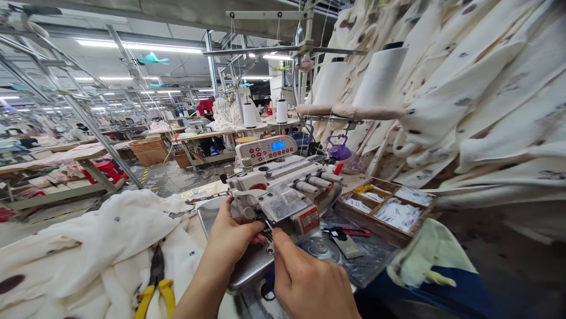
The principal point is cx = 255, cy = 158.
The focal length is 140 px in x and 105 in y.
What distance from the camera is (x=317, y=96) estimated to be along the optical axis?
468 mm

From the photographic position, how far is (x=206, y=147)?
7.506ft

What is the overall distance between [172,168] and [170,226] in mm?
2662

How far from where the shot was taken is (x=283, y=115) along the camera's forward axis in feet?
1.787

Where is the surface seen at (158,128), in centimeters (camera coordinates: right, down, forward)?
(-219.4, -90.9, 312.7)

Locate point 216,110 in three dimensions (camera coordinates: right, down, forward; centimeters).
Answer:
(-63.0, -103.6, 224.3)

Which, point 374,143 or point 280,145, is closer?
point 280,145

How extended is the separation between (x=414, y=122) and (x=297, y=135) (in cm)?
31.2

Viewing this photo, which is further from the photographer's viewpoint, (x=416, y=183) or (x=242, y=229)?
(x=416, y=183)

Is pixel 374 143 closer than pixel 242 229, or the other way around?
pixel 242 229

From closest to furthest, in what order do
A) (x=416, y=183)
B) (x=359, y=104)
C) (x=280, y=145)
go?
(x=280, y=145), (x=359, y=104), (x=416, y=183)

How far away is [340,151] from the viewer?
0.480m

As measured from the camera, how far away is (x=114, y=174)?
2354mm

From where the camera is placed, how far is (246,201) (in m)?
0.216

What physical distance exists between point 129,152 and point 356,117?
5473mm

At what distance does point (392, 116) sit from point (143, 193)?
699 millimetres

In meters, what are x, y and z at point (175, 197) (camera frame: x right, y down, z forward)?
(-0.277, 0.176, 0.479)

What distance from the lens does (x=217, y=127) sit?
2.131 meters

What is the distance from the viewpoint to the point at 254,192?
0.188 meters

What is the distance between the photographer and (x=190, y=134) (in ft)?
6.571

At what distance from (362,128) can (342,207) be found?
0.439 metres

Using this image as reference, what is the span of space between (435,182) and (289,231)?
29.71 inches

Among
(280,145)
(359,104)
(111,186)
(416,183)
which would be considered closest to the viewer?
(280,145)
